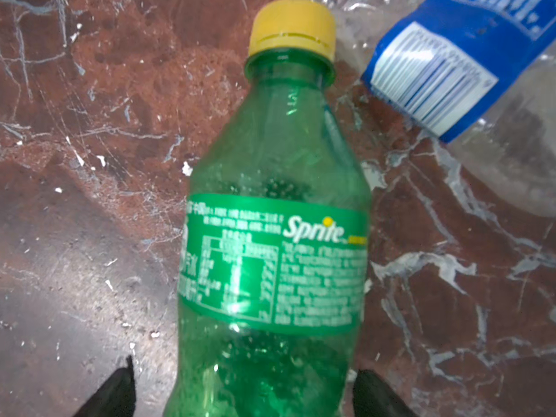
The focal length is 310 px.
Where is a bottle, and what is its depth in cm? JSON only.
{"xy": [276, 225], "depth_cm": 7.8}
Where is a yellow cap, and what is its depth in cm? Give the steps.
Pixel: (294, 21)
Edges: (252, 25), (335, 30)
Size in pixels = √((335 − 252)² + (30 − 25)²) = 83 px
Real size ≈ 2.7 cm
Depth = focal length × real size ÷ size in pixels = 310 × 2.7 ÷ 83 = 10.1 cm
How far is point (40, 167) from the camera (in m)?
0.150
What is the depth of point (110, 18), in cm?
15.0
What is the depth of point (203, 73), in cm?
14.5
